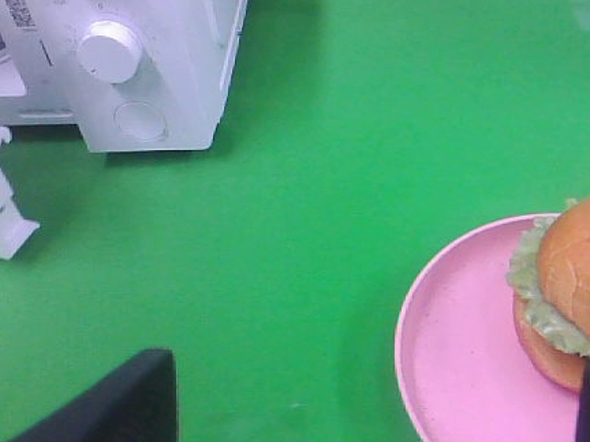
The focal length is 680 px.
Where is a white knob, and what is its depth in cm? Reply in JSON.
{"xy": [108, 51], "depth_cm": 42.8}
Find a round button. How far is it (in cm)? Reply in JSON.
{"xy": [139, 119], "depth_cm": 48.6}
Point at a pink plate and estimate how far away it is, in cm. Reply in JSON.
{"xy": [495, 422], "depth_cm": 36.6}
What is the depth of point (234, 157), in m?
0.521
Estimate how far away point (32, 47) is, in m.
0.437
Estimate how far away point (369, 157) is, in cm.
51.8
